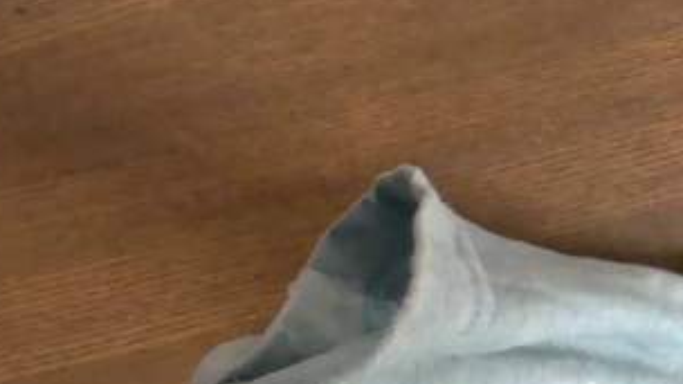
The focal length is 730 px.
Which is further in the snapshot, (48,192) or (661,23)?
(661,23)

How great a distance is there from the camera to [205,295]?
252 millimetres

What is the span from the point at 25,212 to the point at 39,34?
66 mm

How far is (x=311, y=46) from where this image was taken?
26.8 centimetres

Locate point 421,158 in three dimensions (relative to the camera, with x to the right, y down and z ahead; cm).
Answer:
(2.7, -1.2, 26.7)

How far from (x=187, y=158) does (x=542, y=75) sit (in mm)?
132

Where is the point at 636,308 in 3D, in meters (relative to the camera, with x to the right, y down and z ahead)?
(0.096, 0.038, 0.261)

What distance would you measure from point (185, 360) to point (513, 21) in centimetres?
17.0

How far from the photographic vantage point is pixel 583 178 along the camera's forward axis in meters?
0.274

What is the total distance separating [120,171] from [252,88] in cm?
5.7

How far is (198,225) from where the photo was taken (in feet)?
0.835

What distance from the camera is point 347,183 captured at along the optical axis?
0.263 m

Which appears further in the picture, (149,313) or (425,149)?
(425,149)

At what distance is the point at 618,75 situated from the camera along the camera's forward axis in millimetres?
281

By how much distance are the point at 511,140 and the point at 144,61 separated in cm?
13.5

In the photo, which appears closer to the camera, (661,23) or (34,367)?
(34,367)

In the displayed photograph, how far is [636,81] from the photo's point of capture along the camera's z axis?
28.2 centimetres

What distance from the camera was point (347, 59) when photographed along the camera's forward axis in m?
0.269

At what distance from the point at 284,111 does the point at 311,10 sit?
40mm

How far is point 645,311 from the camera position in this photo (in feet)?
0.857

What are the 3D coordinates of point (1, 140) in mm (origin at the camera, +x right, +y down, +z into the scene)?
(-123, -19, 249)
